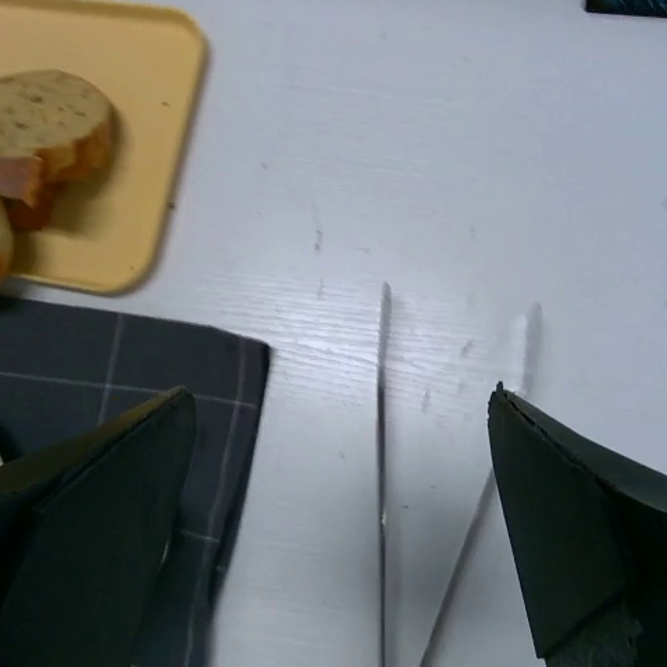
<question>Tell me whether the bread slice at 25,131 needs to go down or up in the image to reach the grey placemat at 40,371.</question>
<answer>down</answer>
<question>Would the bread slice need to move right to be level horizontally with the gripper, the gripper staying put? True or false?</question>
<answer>true</answer>
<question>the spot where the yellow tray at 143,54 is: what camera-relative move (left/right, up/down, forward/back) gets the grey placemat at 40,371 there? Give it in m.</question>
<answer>right by 0.059m, up by 0.240m and forward by 0.031m</answer>
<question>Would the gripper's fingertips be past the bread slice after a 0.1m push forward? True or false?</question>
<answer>false</answer>
